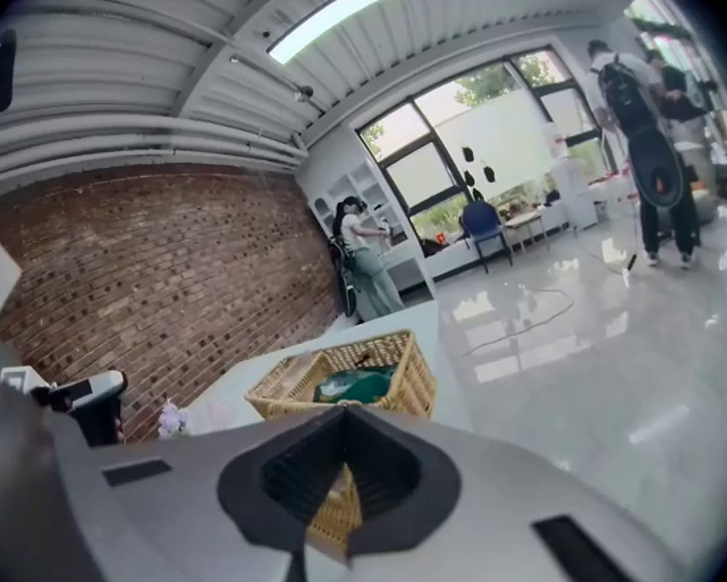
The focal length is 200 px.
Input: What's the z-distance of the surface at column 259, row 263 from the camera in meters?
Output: 1.74
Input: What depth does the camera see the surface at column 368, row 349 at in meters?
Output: 0.30
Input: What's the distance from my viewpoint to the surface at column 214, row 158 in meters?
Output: 1.51
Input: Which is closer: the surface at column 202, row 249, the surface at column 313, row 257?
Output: surface at column 202, row 249
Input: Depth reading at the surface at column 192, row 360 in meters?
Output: 0.96
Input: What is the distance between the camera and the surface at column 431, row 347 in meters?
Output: 0.35
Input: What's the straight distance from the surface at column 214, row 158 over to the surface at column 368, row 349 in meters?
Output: 2.39
